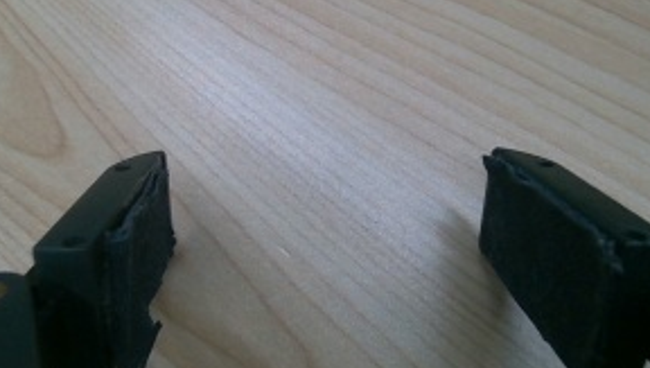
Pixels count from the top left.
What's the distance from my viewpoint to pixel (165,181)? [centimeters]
8.8 cm
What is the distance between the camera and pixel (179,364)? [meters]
0.096 m
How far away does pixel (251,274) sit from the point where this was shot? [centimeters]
10.5 cm
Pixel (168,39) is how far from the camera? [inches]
5.1 in
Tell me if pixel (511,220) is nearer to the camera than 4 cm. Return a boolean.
False
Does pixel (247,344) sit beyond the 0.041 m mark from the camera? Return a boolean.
True
